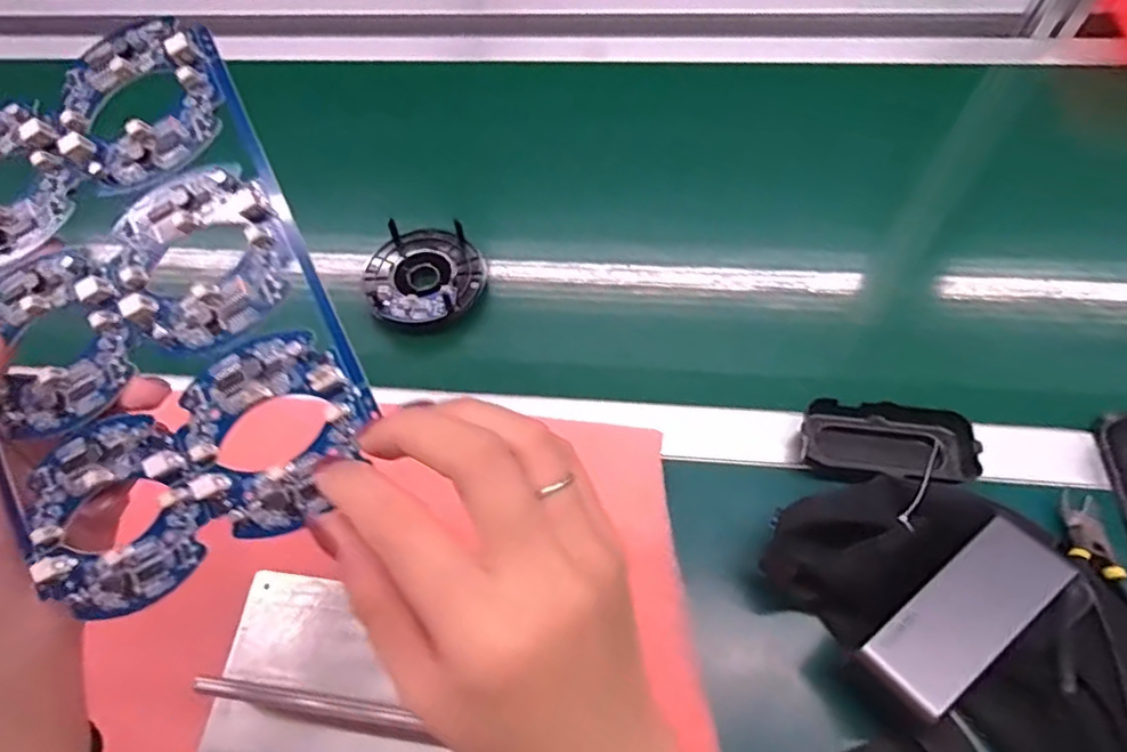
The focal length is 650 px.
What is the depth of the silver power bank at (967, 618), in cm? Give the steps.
Opposite edges: (892, 692), (1042, 541)
True size ≈ 11.5 cm
Size in the image = √((1042 - 892)² + (692 - 541)²) = 213 px
Distance from the camera = focal length · true size / size in the image = 650 · 11.5 / 213 = 35.1 cm
